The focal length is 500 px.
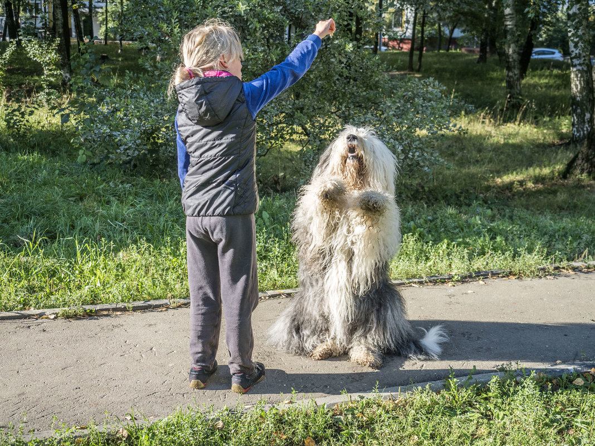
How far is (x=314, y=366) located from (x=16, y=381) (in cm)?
223

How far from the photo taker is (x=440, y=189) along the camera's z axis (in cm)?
1054

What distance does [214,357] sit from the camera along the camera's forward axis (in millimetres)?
3736

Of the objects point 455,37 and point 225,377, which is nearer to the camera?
point 225,377

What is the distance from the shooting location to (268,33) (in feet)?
25.8

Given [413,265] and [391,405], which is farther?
[413,265]

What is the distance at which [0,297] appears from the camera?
4.89m

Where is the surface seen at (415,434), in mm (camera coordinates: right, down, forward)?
(755, 1353, 3225)

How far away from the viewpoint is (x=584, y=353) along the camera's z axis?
4.49 metres

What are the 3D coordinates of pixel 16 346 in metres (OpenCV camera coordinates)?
(-2.35, 1.03, 4.21)

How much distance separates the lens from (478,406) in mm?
3576

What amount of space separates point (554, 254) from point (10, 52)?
35.6 ft

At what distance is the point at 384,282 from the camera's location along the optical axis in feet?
13.2

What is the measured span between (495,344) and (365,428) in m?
1.95

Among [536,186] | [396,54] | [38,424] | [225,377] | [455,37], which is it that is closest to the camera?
[38,424]

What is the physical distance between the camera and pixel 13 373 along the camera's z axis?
3.80 metres

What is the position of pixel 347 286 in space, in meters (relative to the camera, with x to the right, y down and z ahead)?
(0.38, 0.49, 3.85)

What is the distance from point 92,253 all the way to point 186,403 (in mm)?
2777

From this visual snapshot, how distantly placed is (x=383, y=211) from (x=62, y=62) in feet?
45.4

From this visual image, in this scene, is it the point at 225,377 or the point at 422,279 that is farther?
the point at 422,279

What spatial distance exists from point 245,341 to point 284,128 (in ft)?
17.8

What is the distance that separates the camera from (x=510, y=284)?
6211 mm

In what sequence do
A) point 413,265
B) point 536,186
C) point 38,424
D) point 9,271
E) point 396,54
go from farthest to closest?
point 396,54 → point 536,186 → point 413,265 → point 9,271 → point 38,424
